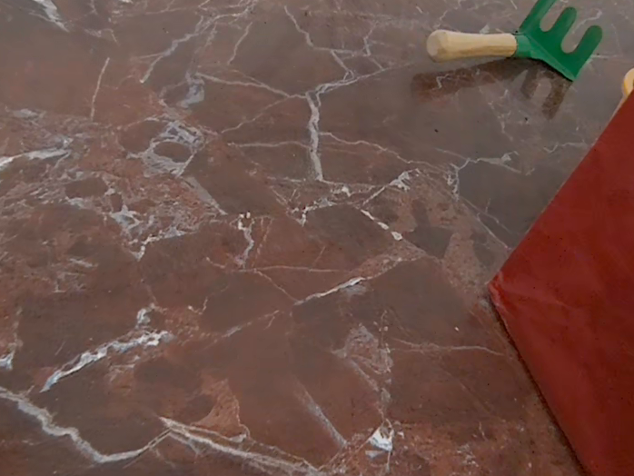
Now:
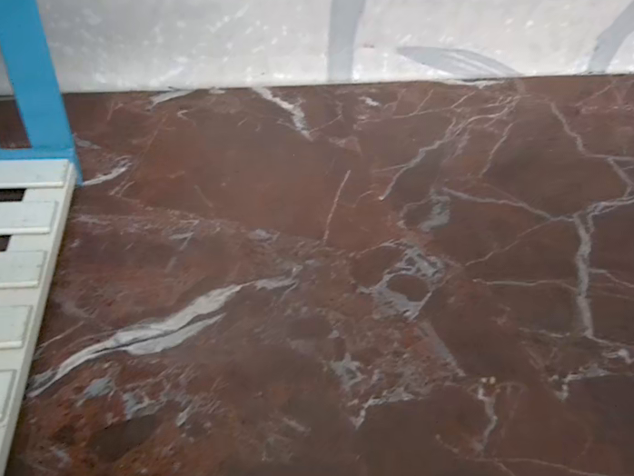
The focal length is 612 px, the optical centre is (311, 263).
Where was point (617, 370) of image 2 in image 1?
[340, 201]
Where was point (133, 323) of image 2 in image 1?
out of view
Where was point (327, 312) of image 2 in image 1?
[101, 174]
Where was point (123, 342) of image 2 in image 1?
out of view
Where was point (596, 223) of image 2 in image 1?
[322, 99]
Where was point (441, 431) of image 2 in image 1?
[210, 255]
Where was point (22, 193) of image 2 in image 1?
out of view
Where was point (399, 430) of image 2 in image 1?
[175, 257]
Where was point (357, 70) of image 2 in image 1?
out of view
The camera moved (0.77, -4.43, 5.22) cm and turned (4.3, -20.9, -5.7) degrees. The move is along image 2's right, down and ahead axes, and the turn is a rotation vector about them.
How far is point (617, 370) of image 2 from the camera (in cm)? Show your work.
Same point in image 1: (340, 201)
Lens distortion: small, but non-square pixels can throw off triangulation
Depth: about 27.0 cm
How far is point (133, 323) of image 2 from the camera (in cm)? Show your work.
Same point in image 1: out of view, so can't triangulate
Depth: about 27.4 cm
